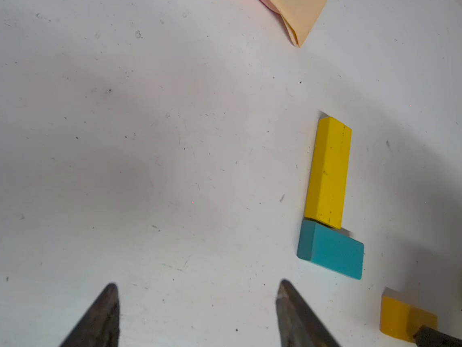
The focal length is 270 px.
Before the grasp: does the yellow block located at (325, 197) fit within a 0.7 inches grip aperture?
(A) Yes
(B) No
(B)
